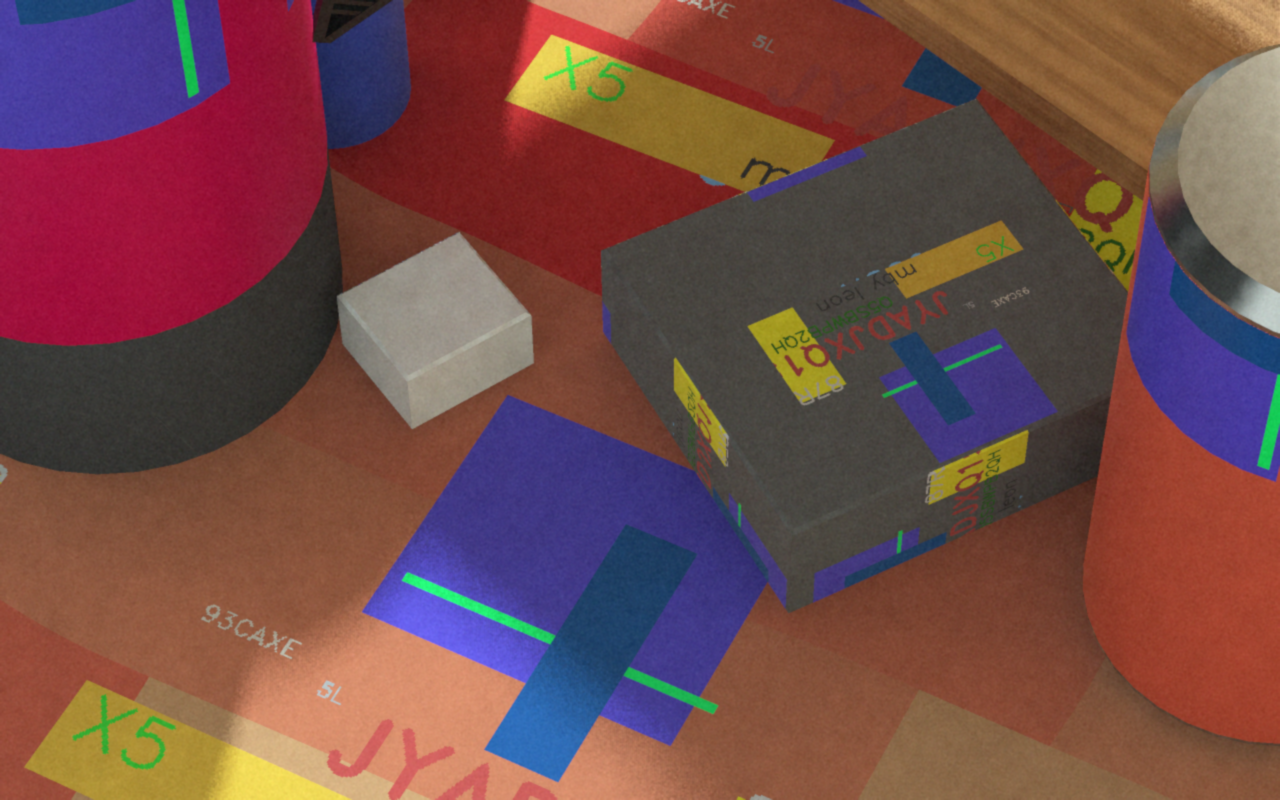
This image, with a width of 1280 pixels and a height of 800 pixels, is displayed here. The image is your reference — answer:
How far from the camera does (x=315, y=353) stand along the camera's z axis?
675 mm

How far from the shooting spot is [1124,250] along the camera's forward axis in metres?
0.695

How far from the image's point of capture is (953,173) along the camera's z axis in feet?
2.206

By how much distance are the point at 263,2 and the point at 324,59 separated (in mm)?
96

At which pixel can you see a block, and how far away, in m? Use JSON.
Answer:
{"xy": [436, 329], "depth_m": 0.663}

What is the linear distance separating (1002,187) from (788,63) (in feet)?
0.245

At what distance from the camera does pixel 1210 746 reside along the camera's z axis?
0.624m

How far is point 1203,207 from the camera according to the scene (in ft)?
1.777

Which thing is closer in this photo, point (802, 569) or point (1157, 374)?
point (1157, 374)

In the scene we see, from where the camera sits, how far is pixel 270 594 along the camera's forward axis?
2.120 feet

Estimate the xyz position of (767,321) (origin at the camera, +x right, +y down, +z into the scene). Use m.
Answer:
(0.024, -0.015, 0.651)

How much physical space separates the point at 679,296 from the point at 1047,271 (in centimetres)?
7.0

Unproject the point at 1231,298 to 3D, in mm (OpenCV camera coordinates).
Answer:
(91, -16, 535)

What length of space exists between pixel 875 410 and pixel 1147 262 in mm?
94

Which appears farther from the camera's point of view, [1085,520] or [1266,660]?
[1085,520]

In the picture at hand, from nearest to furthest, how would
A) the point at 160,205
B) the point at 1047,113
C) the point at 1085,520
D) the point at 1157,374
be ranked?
the point at 1157,374 < the point at 160,205 < the point at 1085,520 < the point at 1047,113

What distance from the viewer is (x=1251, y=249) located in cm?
53.6

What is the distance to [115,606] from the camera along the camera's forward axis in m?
0.645
